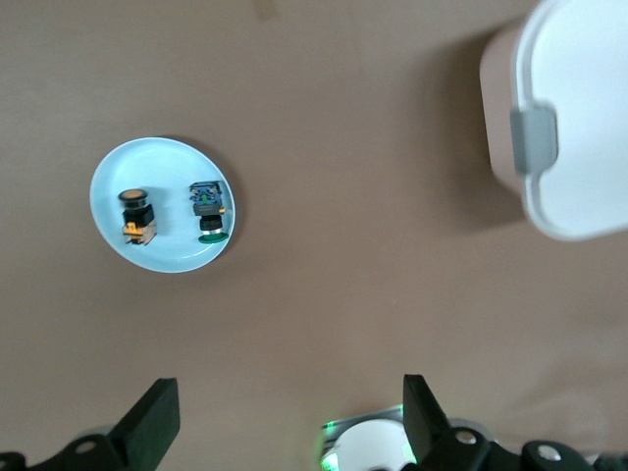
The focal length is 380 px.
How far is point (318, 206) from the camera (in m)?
0.523
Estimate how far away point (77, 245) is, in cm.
52.7
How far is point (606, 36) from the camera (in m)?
0.319
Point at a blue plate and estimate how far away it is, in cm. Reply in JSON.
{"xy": [160, 166], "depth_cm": 48.9}
